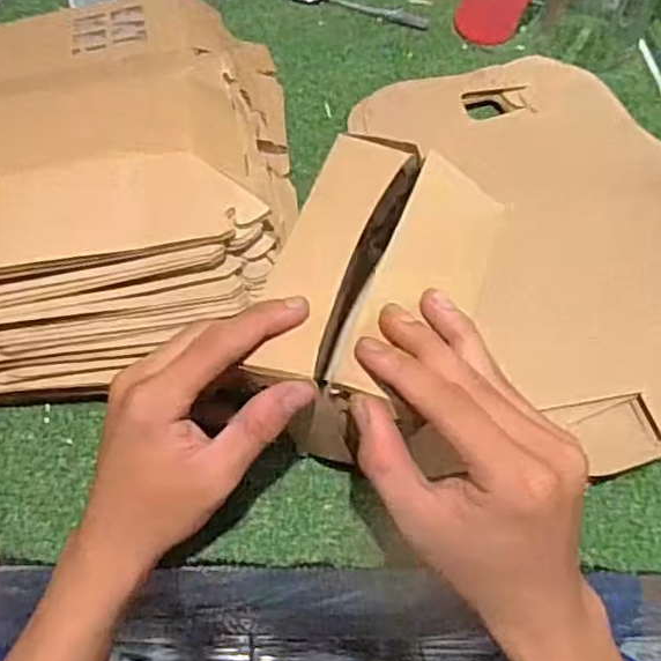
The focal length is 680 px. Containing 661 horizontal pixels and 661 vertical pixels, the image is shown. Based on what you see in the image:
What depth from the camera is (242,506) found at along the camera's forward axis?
0.358 metres

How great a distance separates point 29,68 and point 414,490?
34.5cm

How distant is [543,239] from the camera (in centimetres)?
45.5

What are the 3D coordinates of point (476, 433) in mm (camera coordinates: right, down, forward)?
(53, 40, 275)

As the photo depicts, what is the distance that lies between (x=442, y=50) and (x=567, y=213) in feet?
0.632

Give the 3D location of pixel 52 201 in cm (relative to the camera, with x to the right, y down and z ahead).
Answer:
(-14.2, -6.6, 32.7)

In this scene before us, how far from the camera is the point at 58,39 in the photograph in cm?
43.6

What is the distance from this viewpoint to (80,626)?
0.945ft

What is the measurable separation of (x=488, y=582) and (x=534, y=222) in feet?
0.831

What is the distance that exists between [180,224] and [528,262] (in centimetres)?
22.1

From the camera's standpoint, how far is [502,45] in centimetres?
57.8

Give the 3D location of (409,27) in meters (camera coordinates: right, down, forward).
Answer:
(0.061, -0.253, 0.585)

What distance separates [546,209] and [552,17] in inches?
8.17

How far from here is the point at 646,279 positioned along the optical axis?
44.2 centimetres

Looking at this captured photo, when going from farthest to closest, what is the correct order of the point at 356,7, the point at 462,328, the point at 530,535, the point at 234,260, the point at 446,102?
the point at 356,7, the point at 446,102, the point at 234,260, the point at 462,328, the point at 530,535

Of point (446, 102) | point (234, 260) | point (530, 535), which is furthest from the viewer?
point (446, 102)

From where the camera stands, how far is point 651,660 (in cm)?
129.9

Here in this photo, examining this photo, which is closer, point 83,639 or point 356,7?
point 83,639

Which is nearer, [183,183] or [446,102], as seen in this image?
[183,183]

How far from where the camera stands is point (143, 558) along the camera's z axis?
295 millimetres

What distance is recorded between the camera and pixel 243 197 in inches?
13.50

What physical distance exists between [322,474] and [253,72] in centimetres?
31.1

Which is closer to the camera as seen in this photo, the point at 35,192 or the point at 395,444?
the point at 395,444
